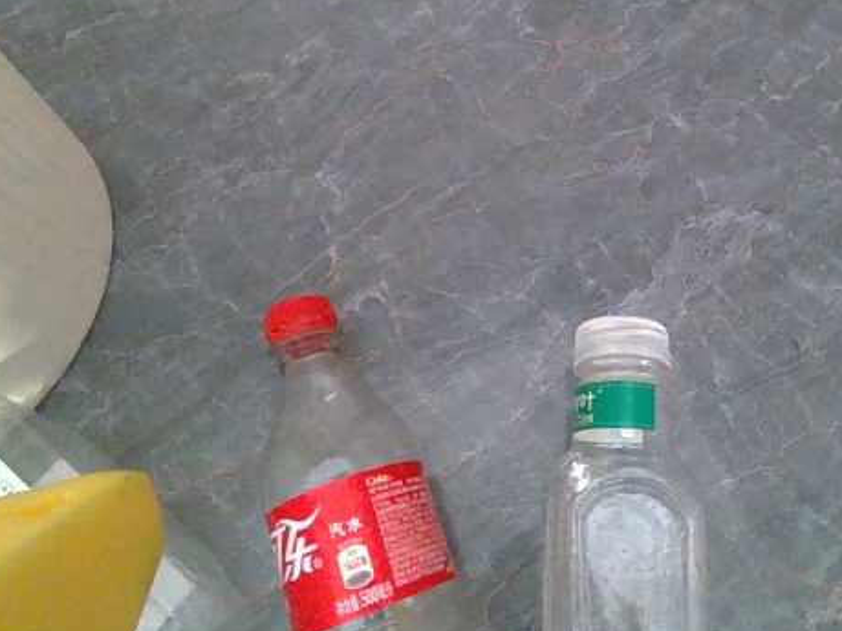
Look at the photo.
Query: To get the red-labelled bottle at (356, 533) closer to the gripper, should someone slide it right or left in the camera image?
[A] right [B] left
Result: [A] right
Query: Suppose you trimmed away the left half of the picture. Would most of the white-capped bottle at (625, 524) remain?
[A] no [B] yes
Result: [B] yes
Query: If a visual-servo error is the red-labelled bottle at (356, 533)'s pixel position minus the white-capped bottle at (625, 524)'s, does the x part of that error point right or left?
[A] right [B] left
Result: [B] left
